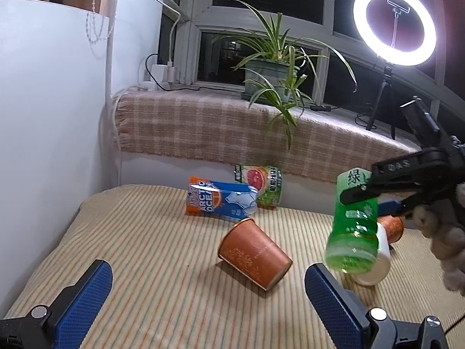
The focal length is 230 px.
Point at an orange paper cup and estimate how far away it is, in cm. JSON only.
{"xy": [246, 247], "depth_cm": 28.1}
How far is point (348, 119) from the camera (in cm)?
56.8
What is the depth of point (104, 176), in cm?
52.4
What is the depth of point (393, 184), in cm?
16.8
